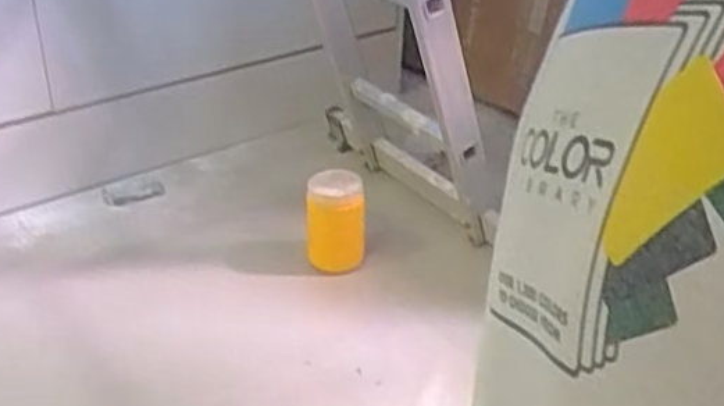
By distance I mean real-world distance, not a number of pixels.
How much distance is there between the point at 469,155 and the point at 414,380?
15.11 inches

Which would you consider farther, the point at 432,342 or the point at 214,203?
the point at 214,203

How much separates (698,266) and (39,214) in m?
1.374

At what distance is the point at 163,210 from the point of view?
1606mm

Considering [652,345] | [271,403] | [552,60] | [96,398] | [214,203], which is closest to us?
[652,345]

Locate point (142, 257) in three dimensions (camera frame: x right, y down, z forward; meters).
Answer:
(-0.380, 0.095, 1.512)

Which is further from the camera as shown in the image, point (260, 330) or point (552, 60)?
point (260, 330)

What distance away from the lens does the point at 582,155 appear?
16.81 inches

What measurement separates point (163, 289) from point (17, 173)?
0.329 meters

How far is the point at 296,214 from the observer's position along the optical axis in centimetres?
155.3

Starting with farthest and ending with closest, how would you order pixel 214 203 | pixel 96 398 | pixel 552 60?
pixel 214 203 > pixel 96 398 > pixel 552 60

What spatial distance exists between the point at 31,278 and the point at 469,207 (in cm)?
73.8

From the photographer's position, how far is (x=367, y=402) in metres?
1.426

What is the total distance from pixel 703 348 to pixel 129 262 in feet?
4.171

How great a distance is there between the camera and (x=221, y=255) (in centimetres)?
152.4

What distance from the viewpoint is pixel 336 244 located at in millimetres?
1459

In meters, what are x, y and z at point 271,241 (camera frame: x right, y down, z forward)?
(-0.158, 0.067, 1.531)

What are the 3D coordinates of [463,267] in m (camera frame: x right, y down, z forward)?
(0.184, 0.118, 1.606)

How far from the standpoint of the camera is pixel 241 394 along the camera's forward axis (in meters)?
1.321

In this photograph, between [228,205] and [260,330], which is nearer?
[260,330]

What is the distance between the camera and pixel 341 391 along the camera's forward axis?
1423mm

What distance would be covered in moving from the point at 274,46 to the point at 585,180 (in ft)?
4.801

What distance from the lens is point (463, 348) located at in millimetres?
1326
